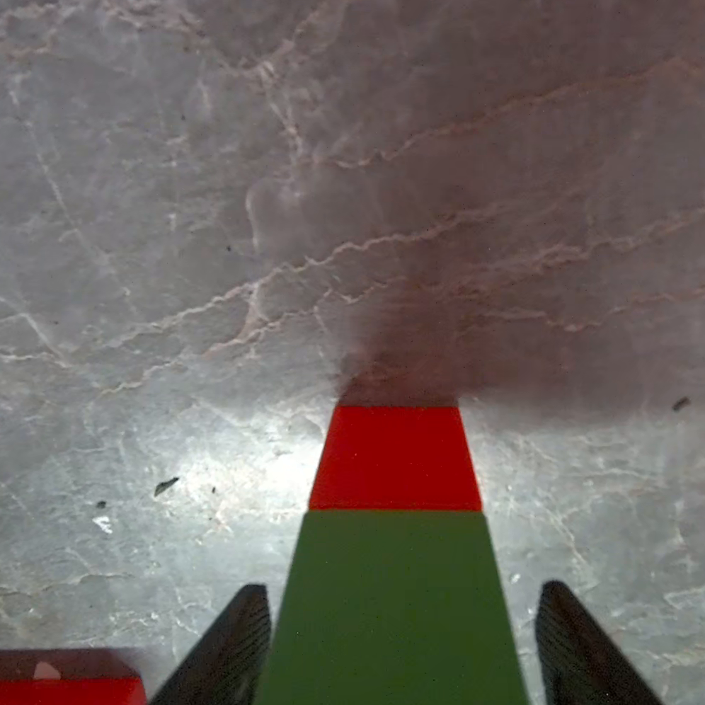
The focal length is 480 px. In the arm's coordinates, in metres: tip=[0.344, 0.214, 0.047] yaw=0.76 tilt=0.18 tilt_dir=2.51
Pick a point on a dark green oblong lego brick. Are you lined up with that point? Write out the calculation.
Dark green oblong lego brick: pixel (393, 692)
Spot straight below the gripper: (405, 504)
Offset right in the picture ≈ 0.000 m
Offset up in the picture ≈ 0.018 m (measured parallel to the ground, though from here the point appears below the landing spot)
Picture right, in the arm's axes = (cos(yaw), sin(yaw)) = (cos(0.76), sin(0.76)) = (0.725, 0.689)
Picture up, in the arm's axes = (-sin(yaw), cos(yaw)) = (-0.689, 0.725)
Move = offset right · picture right + offset up · picture up = 0.000 · (0.725, 0.689) + 0.018 · (-0.689, 0.725) = (-0.012, 0.013) m
New position = tip + move = (0.344, 0.214) + (-0.012, 0.013) = (0.332, 0.227) m
Length of the move = √((-0.012)² + 0.013²) = 0.018 m
Lined up (within 0.02 m)? 0.018 < 0.02, so yes
